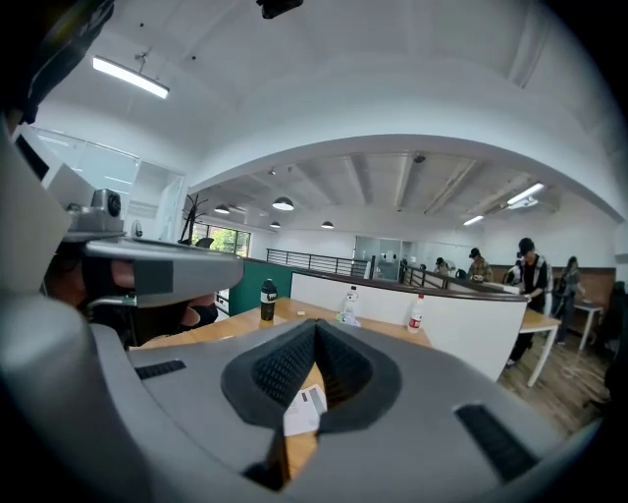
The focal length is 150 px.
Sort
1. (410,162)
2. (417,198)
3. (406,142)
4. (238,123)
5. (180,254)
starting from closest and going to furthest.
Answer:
1. (180,254)
2. (406,142)
3. (238,123)
4. (410,162)
5. (417,198)

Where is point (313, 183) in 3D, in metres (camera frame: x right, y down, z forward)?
(-0.051, -2.068, 4.527)

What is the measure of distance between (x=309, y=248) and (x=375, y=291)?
5520mm

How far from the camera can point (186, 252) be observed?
0.07m

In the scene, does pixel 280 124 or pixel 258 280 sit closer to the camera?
pixel 258 280

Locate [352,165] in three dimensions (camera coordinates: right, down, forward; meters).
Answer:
(0.964, -2.110, 3.468)

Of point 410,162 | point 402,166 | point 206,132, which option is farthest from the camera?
point 402,166

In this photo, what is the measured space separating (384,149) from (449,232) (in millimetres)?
5142

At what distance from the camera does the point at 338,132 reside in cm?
109.2

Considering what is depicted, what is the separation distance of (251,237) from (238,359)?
6696 millimetres

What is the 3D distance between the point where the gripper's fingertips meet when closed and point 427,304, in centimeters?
93.9

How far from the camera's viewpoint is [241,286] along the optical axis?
1.27 metres

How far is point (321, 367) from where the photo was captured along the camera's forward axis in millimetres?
93

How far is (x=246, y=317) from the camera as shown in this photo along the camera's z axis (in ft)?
2.27

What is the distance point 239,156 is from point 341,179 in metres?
3.22

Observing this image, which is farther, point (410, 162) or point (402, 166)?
point (402, 166)

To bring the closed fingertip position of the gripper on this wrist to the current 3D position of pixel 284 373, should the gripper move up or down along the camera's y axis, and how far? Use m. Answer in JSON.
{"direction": "down", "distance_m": 0.019}

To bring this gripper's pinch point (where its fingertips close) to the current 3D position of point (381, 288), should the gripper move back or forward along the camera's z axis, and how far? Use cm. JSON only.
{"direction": "forward", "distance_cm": 73.7}

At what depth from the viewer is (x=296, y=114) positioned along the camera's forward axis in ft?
4.34

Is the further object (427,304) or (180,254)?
(427,304)

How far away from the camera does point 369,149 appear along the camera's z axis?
113.1 centimetres

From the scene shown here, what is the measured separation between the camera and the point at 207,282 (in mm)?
83

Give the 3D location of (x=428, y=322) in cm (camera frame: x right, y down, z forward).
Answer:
(67.0, 44.3, 70.1)

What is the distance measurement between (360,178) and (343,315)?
4.22 metres

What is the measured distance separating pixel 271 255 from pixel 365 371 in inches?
275.34

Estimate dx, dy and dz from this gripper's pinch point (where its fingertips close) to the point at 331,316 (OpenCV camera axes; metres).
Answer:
(0.104, 0.365, 0.745)

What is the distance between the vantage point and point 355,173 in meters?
3.79
